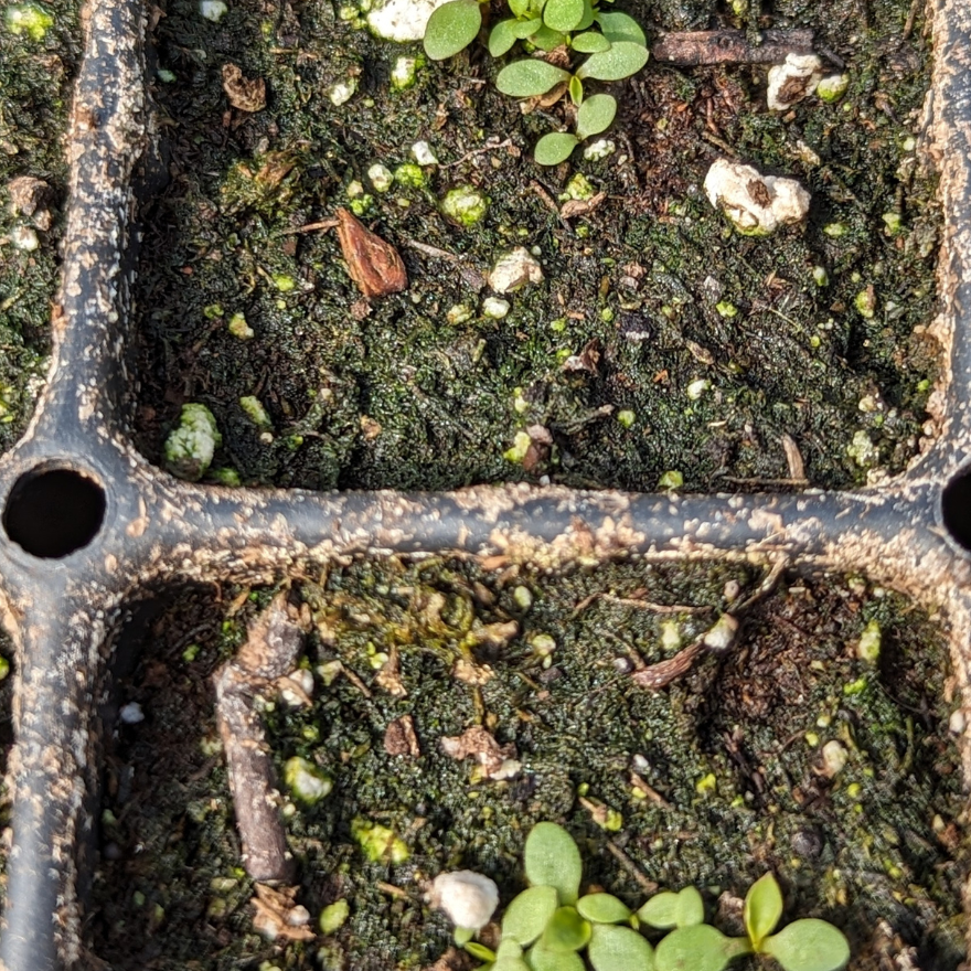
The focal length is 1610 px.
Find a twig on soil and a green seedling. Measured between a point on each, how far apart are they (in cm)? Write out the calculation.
Twig on soil: at (249, 736), depth ≈ 7.6 cm
Green seedling: at (545, 0), depth ≈ 8.4 cm
Offset across the image ≈ 3.9 cm
Depth offset = 8.4 - 7.6 = 0.8 cm
Distance = √(offset across the image² + depth offset²) = √(3.9² + 0.8²) = 4.0 cm
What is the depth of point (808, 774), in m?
0.076
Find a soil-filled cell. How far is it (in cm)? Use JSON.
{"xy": [455, 190], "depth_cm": 8.4}
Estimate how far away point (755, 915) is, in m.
0.073
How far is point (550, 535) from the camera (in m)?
0.076
